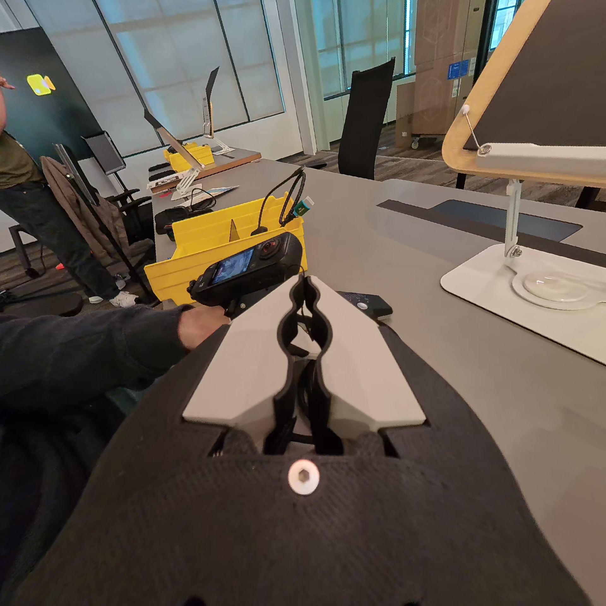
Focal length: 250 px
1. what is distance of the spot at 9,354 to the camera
Maybe 10.4 inches.
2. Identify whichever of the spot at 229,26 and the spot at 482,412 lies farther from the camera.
That's the spot at 229,26.
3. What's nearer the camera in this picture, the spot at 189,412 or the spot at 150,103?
Going with the spot at 189,412.
